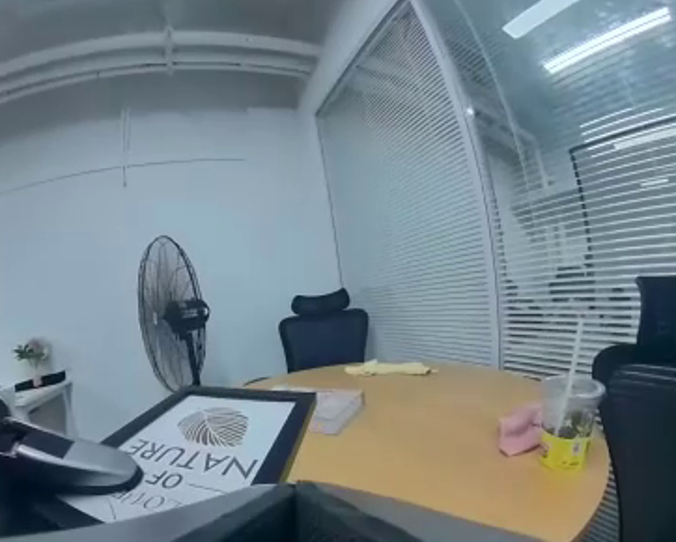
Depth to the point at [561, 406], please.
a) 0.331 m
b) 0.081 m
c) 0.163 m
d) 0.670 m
a

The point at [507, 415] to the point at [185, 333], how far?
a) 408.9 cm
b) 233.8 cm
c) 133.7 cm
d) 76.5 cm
c

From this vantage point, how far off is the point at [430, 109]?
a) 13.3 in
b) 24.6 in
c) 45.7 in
c

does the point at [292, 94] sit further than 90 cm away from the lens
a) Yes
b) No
a

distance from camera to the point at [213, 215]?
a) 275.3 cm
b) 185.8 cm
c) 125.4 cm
b

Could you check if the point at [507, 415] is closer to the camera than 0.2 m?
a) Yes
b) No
b

